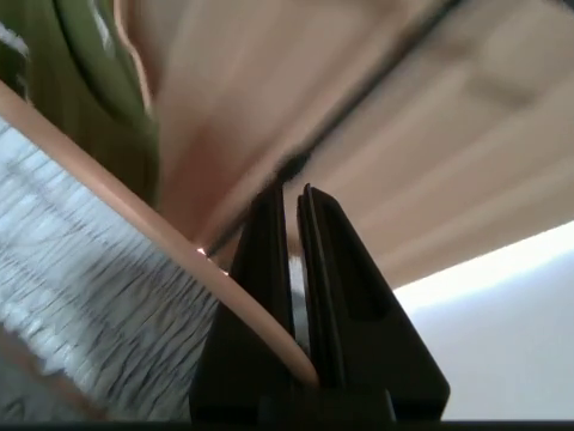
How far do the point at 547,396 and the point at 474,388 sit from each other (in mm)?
178

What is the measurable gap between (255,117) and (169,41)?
20.0cm

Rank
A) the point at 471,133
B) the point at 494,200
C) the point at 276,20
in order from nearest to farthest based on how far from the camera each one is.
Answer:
1. the point at 276,20
2. the point at 471,133
3. the point at 494,200

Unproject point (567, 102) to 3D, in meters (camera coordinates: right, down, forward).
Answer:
(0.465, -0.188, 0.672)

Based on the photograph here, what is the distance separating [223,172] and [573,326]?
893 mm

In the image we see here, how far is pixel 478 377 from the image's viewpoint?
43.64 inches

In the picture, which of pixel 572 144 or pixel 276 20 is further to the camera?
pixel 572 144

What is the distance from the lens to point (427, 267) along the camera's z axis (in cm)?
124.9

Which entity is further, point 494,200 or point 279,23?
point 494,200

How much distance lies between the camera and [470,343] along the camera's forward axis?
3.736ft

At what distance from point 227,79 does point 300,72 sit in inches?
4.61

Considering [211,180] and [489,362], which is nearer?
[211,180]

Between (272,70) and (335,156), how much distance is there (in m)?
0.239

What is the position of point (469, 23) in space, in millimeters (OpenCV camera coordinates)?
(247, -260, 542)

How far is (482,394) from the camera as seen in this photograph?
3.603 feet

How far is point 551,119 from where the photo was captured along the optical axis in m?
0.706

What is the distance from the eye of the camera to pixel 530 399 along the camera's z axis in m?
1.010

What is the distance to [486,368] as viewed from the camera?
43.17 inches

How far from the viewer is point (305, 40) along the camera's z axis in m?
0.568

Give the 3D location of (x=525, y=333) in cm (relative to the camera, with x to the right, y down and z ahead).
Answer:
(61.3, 30.3, 103.4)

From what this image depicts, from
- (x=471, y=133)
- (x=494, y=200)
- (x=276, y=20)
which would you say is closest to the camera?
(x=276, y=20)

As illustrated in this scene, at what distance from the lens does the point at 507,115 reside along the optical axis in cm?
69.5

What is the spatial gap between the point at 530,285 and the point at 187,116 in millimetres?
942
